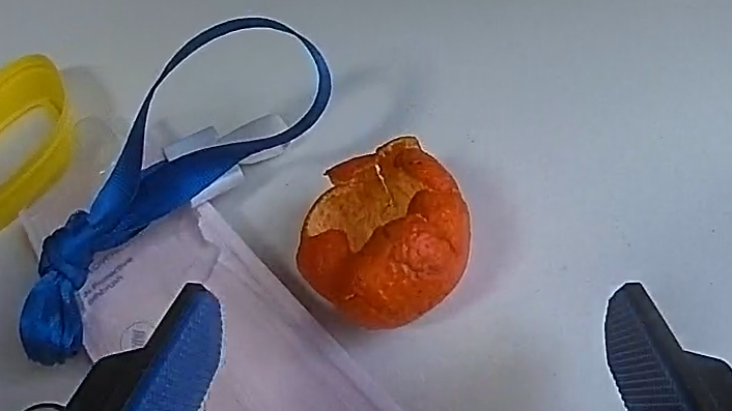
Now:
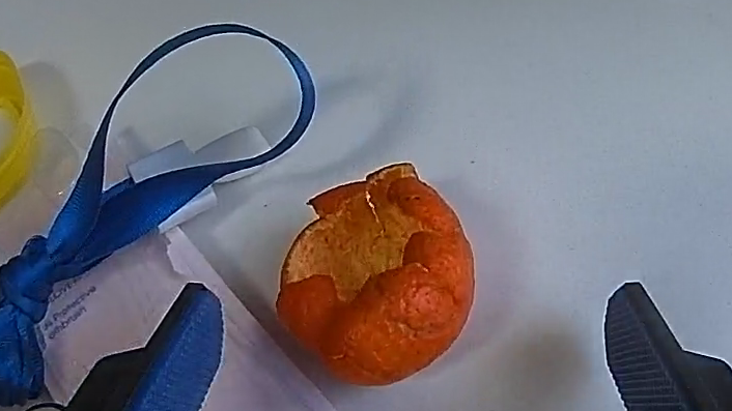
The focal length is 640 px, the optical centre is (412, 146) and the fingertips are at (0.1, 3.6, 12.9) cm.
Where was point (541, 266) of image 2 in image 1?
[535, 230]
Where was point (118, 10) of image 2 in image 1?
[150, 15]
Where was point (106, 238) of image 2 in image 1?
[143, 211]
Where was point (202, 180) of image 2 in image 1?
[230, 159]
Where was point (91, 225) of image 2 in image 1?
[131, 197]
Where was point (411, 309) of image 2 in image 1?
[412, 253]
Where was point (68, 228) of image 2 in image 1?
[110, 201]
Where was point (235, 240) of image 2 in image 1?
[260, 214]
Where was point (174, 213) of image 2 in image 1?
[205, 189]
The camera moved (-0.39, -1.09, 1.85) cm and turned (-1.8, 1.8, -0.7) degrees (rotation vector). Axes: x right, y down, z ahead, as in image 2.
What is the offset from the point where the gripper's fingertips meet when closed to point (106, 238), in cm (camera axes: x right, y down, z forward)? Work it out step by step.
Match in image 1: (143, 211)
Lens distortion: too large to triangulate
Estimated depth ≈ 13.9 cm
Right of the camera ≈ -7.3 cm
Down from the camera ≈ 2.2 cm
Offset = (right, down, depth) - fingertips = (-7.3, 2.2, 13.9) - (0.1, 3.6, 12.9) = (-7.4, -1.4, 1.0) cm
Is that point where the fingertips would close? no
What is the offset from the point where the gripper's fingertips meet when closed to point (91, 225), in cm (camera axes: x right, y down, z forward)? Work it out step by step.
Match in image 1: (131, 197)
Lens distortion: noticeable, but triangulation still works here
With the camera's turn undone = (131, 197) rotated by (1.8, -1.8, 0.7) degrees = (107, 174)
Shift in y = 174 - 225 = -51 px
Pixels from centre = 174 - 146 = 28 px
Depth = (focal length · move down - pixels from centre · move ahead) / shift = (640 · (-1.09) - 28 · 1.85) / (-51) = (-697.6 - 51.8) / (-51) = -749.4 / (-51) = 14.7 cm
Right of the camera ≈ -8.2 cm
Down from the camera ≈ 2.0 cm
Offset = (right, down, depth) - fingertips = (-8.2, 2.0, 14.7) - (0.1, 3.6, 12.9) = (-8.3, -1.6, 1.8) cm
Is that point where the fingertips would close? no
